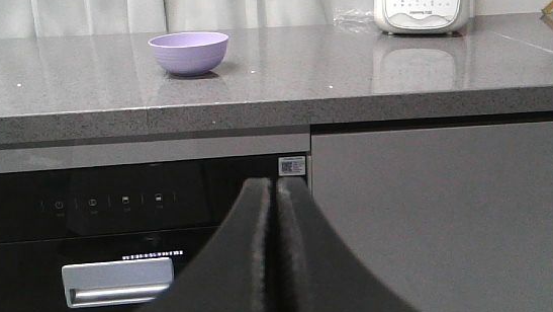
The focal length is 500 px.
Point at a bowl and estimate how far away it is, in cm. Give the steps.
Pixel: (191, 54)
Edges: (153, 53), (224, 53)
Apparent size = 224 - 153 = 71 px
Real size ≈ 11.4 cm
Depth = focal length × real size / apparent size = 500 × 11.4 / 71 = 80.3 cm
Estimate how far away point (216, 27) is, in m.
1.289
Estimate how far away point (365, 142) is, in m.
0.730
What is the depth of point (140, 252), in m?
0.758
